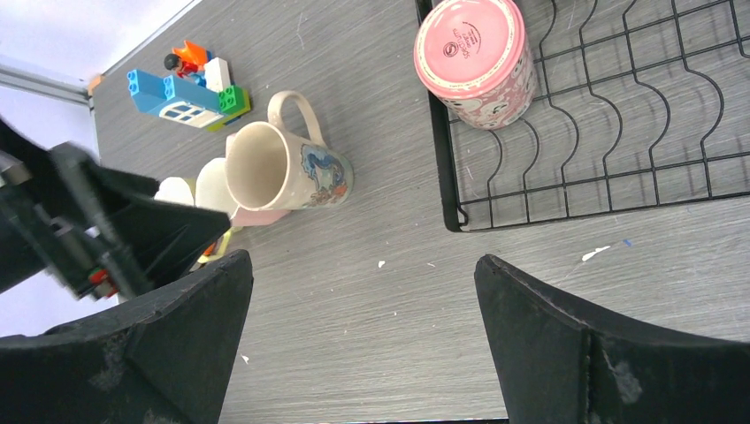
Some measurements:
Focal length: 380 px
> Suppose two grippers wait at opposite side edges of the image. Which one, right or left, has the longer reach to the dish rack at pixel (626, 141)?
Left.
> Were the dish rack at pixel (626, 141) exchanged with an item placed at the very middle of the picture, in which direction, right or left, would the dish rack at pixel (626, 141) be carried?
Left.
